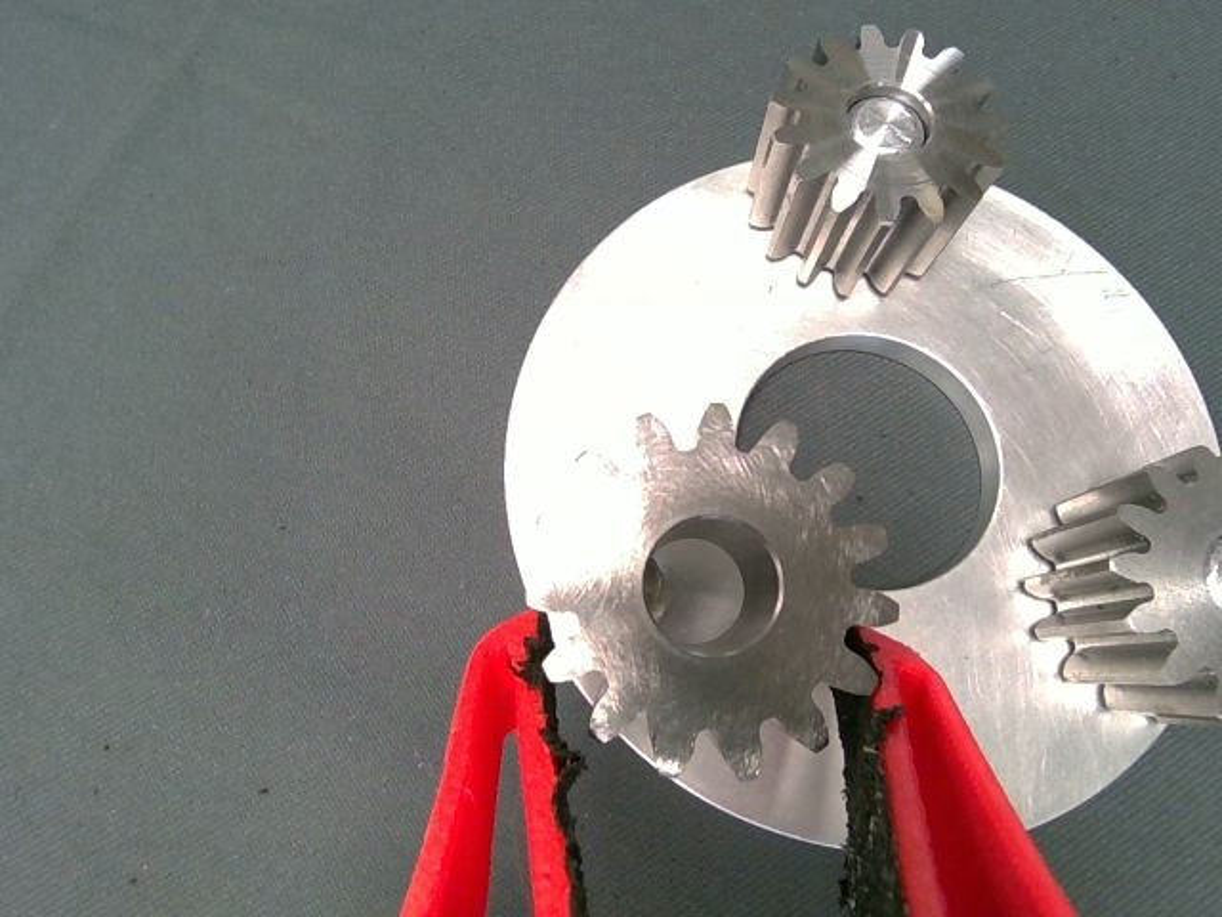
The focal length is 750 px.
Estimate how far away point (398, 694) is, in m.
0.131
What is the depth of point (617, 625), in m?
0.081
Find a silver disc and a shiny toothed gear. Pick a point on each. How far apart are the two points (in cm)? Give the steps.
Silver disc: at (1072, 386), depth ≈ 14.2 cm
Shiny toothed gear: at (875, 151), depth ≈ 12.5 cm
Gap across the image ≈ 5.8 cm
Depth gap = 14.2 - 12.5 = 1.7 cm
Total distance = sqrt(gap across the image^2 + depth gap^2) = sqrt(5.8^2 + 1.7^2) = 6.0 cm
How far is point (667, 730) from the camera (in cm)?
7.9
